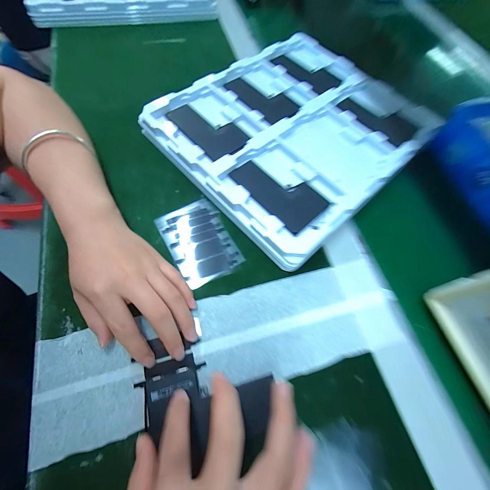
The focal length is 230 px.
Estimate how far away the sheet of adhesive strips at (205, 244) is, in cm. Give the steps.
Edge pixels: (182, 207), (218, 278)
Real size ~ 9.0 cm
Apparent size = sqrt((218 - 182)**2 + (278 - 207)**2) = 80 px
Distance = focal length * real size / apparent size = 230 * 9.0 / 80 = 25.9 cm
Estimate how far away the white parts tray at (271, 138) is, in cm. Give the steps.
Edge pixels: (146, 104), (306, 262)
Real size ~ 31.3 cm
Apparent size = sqrt((306 - 146)**2 + (262 - 104)**2) = 225 px
Distance = focal length * real size / apparent size = 230 * 31.3 / 225 = 32.0 cm
